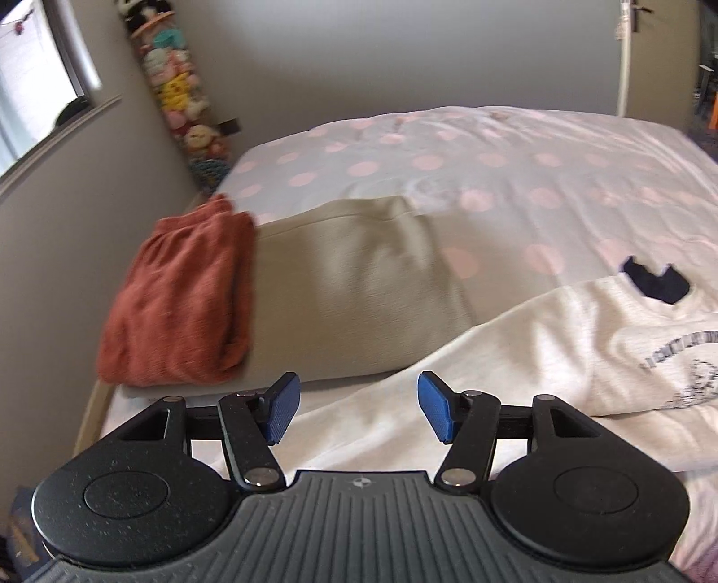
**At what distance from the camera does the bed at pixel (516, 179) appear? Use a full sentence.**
Along the camera's viewing axis, the bed at pixel (516, 179) is 62.5 centimetres out.

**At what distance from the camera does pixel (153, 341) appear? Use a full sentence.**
Along the camera's viewing axis, pixel (153, 341) is 35.7 centimetres out.

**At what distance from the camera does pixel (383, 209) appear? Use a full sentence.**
Along the camera's viewing axis, pixel (383, 209) is 53.4 centimetres out.

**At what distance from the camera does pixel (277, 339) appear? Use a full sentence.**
Along the camera's viewing axis, pixel (277, 339) is 40.7 centimetres out.

